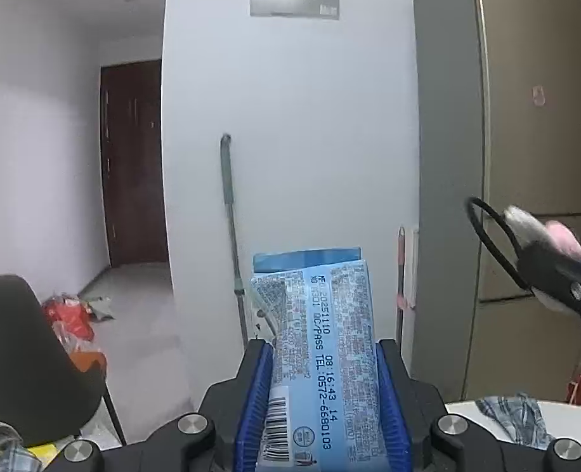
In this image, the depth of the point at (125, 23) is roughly 123 in.
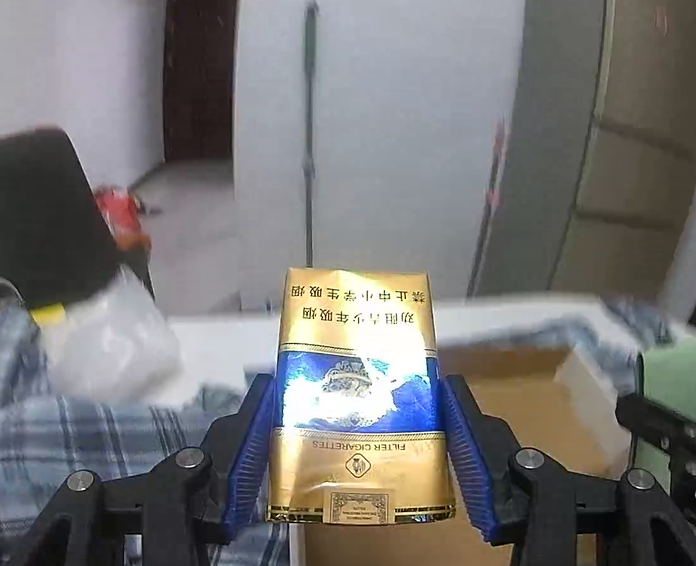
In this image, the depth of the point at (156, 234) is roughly 90 in.
